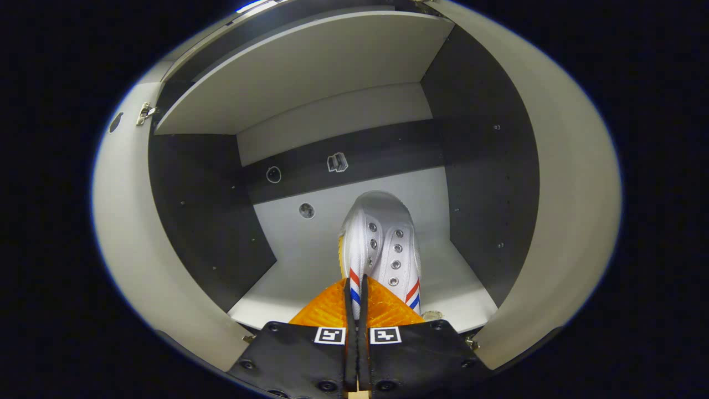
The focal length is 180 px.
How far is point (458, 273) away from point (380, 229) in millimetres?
232

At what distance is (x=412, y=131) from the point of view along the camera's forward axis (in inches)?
13.02

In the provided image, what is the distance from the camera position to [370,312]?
0.088 metres

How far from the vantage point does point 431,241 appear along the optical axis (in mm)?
394

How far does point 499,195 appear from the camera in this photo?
162 millimetres

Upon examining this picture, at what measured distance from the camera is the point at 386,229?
0.527ft

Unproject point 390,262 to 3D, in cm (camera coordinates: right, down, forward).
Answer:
(3.2, 6.0, 14.7)

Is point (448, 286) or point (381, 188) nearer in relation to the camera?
point (448, 286)

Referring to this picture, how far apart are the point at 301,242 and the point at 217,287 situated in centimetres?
25.3

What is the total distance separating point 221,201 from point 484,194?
0.491m

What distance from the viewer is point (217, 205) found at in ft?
0.967

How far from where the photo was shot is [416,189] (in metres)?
0.367

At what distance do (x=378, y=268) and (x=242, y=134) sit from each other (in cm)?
47.1

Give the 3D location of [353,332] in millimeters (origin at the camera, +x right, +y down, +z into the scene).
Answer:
(-1, 75, 67)

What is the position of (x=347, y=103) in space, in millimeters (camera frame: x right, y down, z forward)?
(-18, -248, 327)

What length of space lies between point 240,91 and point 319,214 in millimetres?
341

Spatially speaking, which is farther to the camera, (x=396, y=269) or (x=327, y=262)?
(x=327, y=262)

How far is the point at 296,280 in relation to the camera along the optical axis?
35.5 centimetres

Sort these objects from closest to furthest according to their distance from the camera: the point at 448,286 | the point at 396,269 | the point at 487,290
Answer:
the point at 396,269 < the point at 487,290 < the point at 448,286

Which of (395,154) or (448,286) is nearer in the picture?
(448,286)

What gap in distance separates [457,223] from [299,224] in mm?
366

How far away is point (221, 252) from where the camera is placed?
0.909 feet

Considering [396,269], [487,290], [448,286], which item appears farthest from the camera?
[448,286]
